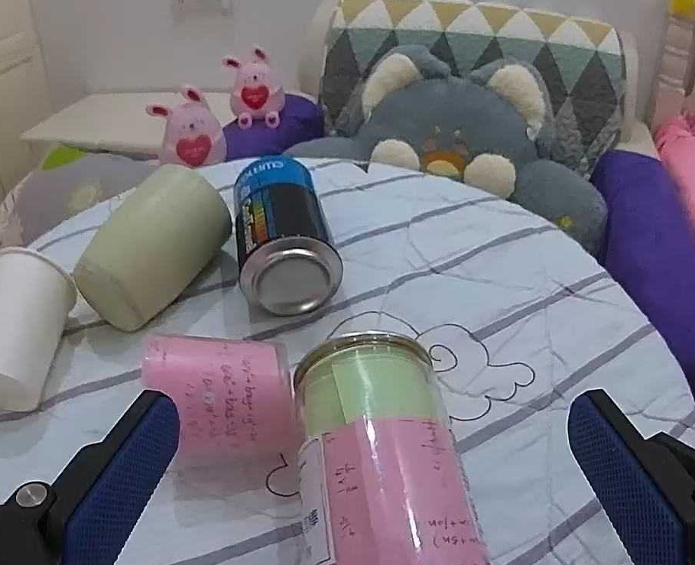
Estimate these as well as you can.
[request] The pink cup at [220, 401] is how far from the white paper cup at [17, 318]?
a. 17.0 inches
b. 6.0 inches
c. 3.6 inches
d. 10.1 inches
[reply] b
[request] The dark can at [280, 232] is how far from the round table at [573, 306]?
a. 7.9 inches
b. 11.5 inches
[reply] a
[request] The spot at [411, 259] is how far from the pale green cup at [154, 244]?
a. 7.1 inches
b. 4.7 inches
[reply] a
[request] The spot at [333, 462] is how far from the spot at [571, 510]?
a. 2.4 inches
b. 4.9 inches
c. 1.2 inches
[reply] b
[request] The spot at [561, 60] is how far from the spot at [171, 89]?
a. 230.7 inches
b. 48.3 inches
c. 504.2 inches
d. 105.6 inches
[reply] b
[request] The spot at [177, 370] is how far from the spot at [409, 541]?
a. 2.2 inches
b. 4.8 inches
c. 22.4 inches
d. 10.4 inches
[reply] b
